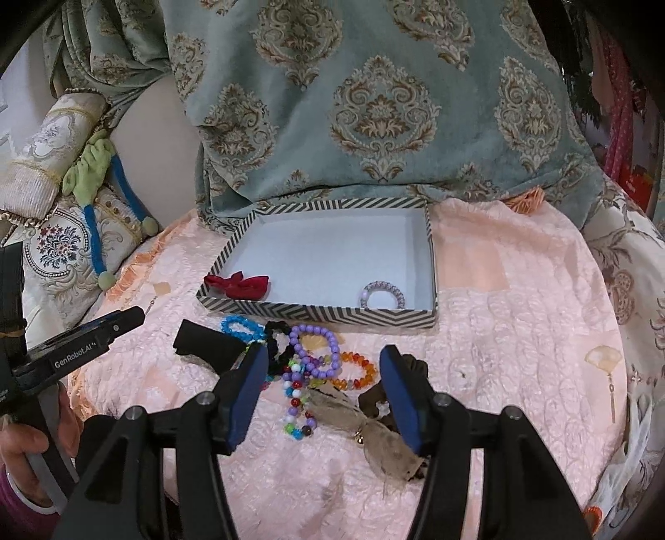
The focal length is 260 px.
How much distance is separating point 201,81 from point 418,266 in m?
0.56

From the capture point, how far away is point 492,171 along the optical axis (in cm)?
36.2

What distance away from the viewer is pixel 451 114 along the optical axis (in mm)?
334

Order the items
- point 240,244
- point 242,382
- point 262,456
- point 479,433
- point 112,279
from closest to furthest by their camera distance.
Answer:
point 479,433
point 242,382
point 262,456
point 240,244
point 112,279

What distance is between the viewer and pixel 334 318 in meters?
0.29

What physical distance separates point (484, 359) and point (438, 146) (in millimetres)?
363

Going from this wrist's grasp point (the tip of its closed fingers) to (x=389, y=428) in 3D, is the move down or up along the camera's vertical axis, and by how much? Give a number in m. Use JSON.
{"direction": "down", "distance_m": 0.082}

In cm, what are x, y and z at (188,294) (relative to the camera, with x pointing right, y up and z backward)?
(-23.2, -1.9, -40.0)

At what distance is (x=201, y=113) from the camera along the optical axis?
39.2cm

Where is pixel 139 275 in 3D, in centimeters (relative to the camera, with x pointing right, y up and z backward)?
(-46.0, 2.1, -52.2)

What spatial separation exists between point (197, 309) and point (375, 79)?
524mm

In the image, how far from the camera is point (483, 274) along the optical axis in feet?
0.95

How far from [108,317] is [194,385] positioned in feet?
0.51

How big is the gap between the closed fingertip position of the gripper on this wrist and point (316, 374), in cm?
13.4

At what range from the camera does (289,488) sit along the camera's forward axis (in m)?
0.17

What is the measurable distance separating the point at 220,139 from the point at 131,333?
439 mm

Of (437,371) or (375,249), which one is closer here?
(437,371)

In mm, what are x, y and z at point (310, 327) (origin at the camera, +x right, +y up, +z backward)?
(-13, -51, -296)

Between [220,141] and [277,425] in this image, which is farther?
[220,141]

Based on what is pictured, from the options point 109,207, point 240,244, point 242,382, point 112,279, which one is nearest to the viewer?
point 242,382

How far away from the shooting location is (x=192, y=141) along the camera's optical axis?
55.2cm

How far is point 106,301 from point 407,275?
71.8 cm

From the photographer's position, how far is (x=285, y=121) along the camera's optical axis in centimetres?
44.5

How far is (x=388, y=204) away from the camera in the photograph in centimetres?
40.3

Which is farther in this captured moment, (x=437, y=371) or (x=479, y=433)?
(x=437, y=371)

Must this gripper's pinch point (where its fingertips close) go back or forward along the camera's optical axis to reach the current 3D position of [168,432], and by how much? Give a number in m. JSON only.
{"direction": "back", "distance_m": 0.068}

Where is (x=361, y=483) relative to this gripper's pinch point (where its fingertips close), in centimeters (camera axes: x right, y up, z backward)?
(3.2, -12.9, -3.2)
